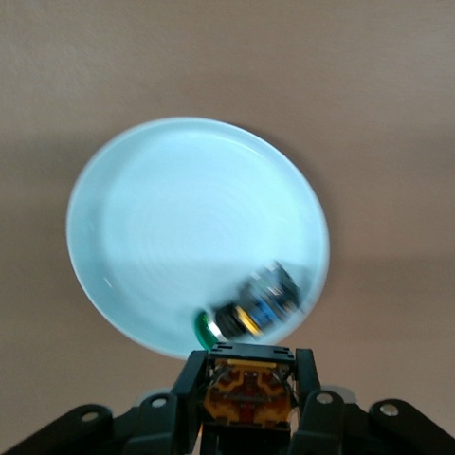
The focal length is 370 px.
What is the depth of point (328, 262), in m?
0.285
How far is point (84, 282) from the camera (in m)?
0.272
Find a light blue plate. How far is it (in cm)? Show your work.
Location: (184, 204)
Endpoints: (70, 254), (322, 215)
Size in the image = √((322 - 70)² + (254 - 215)²) = 255 px
Real size ≈ 18.4 cm
Depth = focal length × real size / size in the image = 370 × 18.4 / 255 = 26.7 cm
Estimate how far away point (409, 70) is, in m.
0.241
